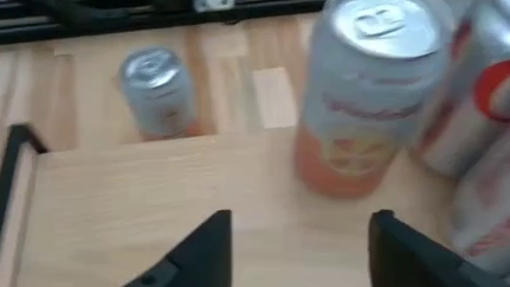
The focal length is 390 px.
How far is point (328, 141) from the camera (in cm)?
20.5
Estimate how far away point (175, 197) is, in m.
0.254
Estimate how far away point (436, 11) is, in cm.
17.2
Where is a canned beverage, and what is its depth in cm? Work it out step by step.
Location: (379, 34)
Edges: (309, 78), (425, 96)
Size in the image = √((425 - 309)² + (96 - 78)²) = 117 px
Real size ≈ 5.3 cm
Depth = focal length × real size / size in the image = 390 × 5.3 / 117 = 17.7 cm
